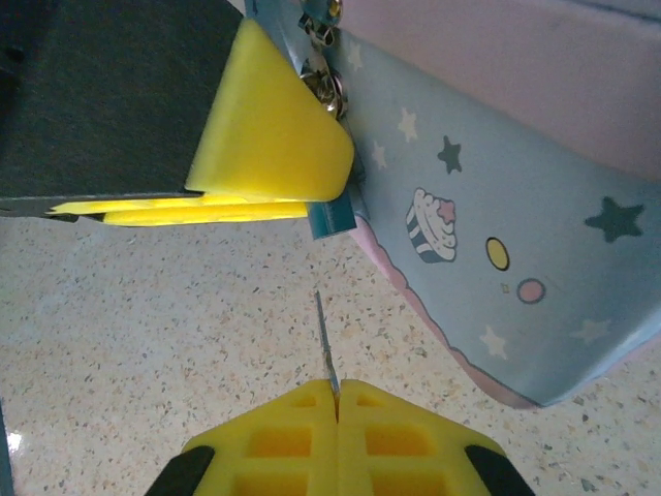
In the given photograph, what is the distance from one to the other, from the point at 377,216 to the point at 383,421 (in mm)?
54

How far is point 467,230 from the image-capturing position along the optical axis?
8.0 centimetres

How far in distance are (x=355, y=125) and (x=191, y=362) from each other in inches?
6.82

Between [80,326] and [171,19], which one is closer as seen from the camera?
[171,19]

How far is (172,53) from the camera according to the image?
0.231ft

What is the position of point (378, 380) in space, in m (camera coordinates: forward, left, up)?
(0.177, -0.020, -0.056)

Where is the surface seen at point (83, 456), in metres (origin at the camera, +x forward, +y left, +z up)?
(0.226, 0.141, -0.115)

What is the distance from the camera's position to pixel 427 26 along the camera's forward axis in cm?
7.1

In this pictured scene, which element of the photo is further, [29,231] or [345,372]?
[29,231]

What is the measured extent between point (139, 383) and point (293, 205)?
17.6 centimetres

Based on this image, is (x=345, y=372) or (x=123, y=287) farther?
(x=123, y=287)

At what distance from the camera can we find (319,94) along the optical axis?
111mm

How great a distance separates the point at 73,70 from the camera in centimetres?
6.7

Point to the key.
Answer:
(324, 333)

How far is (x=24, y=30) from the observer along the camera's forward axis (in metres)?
0.065

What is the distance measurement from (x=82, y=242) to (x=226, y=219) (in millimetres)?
262

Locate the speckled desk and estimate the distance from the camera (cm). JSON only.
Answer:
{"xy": [155, 331], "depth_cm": 24.6}

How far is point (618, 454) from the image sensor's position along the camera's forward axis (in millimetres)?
133

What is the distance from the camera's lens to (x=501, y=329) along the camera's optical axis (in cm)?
7.8
